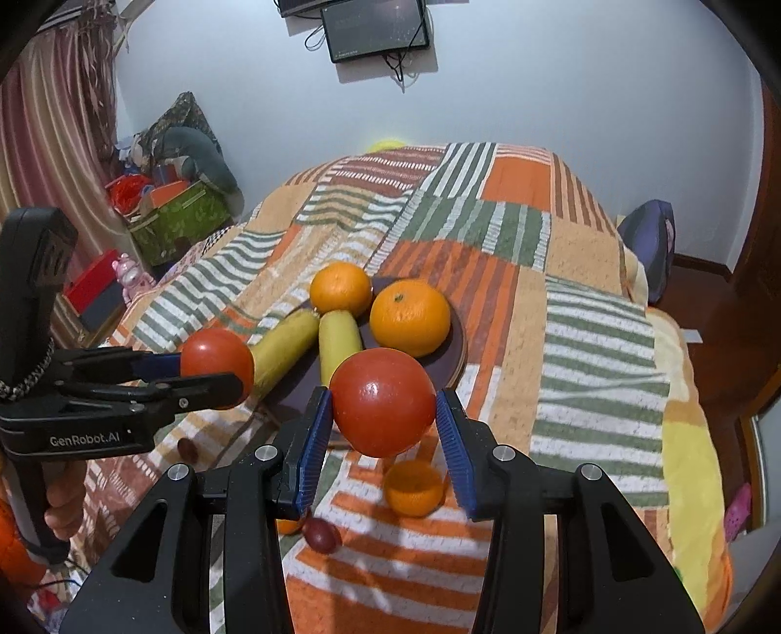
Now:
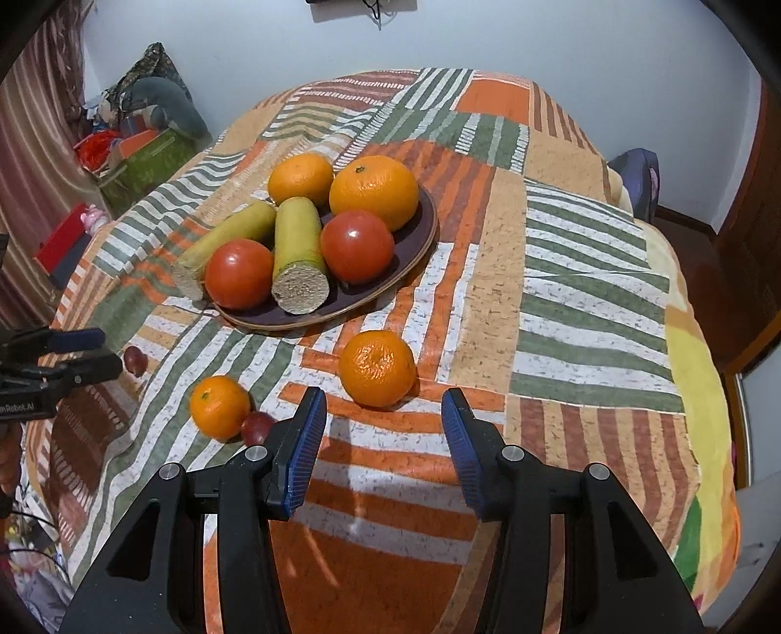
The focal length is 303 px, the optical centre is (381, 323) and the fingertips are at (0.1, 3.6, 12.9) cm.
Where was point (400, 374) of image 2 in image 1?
[431, 498]
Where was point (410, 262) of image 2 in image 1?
[443, 388]
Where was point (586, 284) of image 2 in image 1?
[592, 404]
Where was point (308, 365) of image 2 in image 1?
[354, 477]
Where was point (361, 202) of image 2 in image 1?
[400, 334]
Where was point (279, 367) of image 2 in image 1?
[330, 477]
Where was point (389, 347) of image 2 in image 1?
[423, 477]
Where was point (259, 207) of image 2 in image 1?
[305, 319]
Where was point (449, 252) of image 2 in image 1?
[475, 375]
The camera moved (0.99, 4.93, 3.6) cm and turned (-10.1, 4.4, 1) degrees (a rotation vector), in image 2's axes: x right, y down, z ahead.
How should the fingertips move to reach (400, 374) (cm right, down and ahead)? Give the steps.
Same point in image 1: (431, 498)
Lens distortion: too large to triangulate
Depth ≈ 13.8 cm
Right of the camera = (x - centre x) * depth / focal length = (400 - 381) * 13.8 / 303 = 0.9 cm
Down from the camera = (y - centre y) * depth / focal length = (374 - 323) * 13.8 / 303 = 2.3 cm
Offset = (right, down, depth) - fingertips = (0.9, 2.3, 13.8) - (0.1, 3.6, 12.9) = (0.8, -1.3, 0.9) cm
Would the fingertips close on that exact spot? maybe
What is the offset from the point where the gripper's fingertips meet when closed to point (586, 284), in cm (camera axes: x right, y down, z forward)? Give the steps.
Same point in image 1: (592, 404)
Lens distortion: too large to triangulate
Depth ≈ 16.3 cm
Right of the camera ≈ 13.3 cm
Down from the camera ≈ -2.6 cm
Offset = (right, down, depth) - fingertips = (13.3, -2.6, 16.3) - (0.1, 3.6, 12.9) = (13.2, -6.2, 3.4) cm
Would the fingertips close on that exact spot? no
